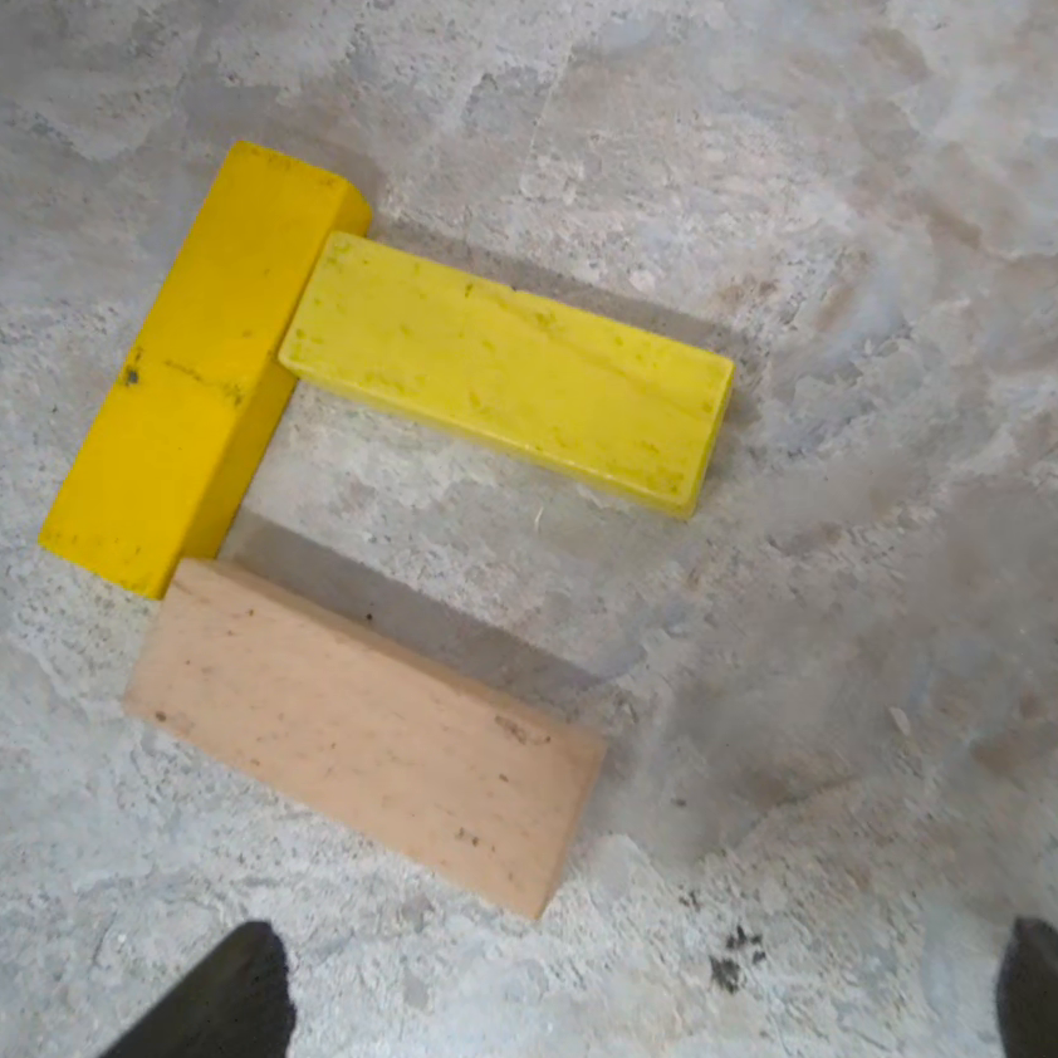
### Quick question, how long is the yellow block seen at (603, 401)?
91 mm

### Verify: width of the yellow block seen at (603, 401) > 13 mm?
yes

